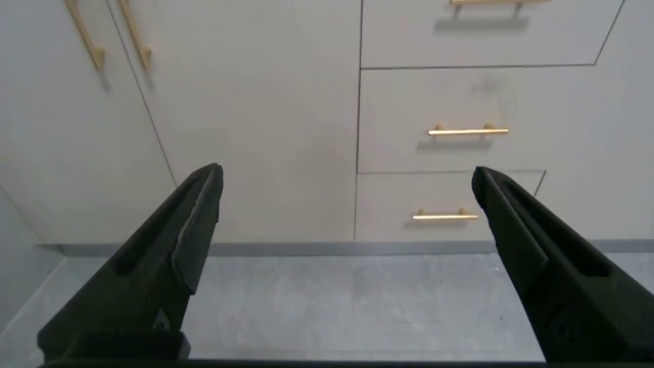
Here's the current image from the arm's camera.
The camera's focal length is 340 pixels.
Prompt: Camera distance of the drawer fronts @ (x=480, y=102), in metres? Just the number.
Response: 0.568

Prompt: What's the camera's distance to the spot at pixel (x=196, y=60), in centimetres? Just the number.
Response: 54.1

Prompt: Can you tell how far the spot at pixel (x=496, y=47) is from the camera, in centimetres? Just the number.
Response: 51.4

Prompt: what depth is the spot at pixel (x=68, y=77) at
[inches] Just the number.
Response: 22.3

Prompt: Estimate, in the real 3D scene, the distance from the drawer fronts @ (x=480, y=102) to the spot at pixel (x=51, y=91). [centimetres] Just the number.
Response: 75.0

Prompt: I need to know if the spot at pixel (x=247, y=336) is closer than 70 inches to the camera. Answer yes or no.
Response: yes

